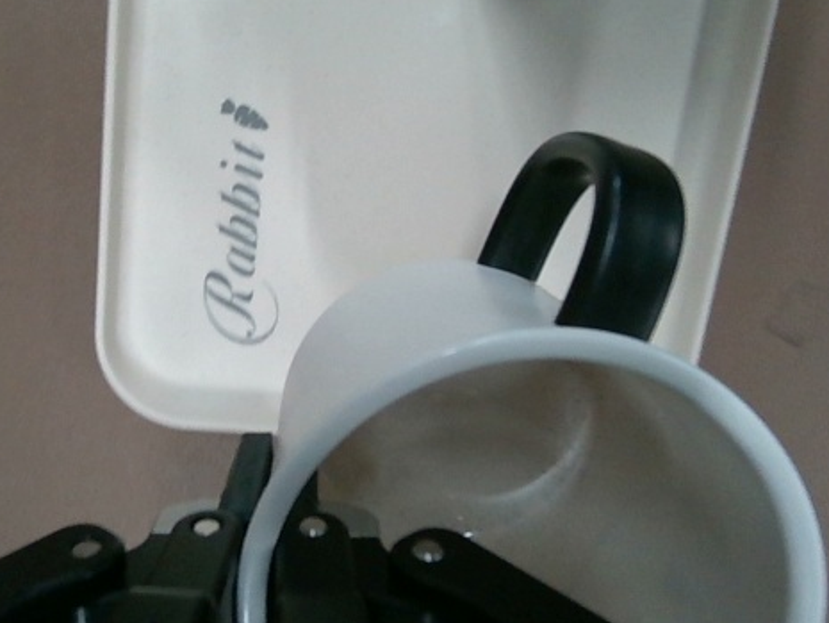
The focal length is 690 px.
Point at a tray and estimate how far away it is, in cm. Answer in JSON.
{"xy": [343, 66], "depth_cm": 23.6}
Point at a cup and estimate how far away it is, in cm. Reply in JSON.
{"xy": [485, 407], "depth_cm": 18.7}
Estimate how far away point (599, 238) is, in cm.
11.1
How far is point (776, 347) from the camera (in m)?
0.273
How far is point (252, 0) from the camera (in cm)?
23.0
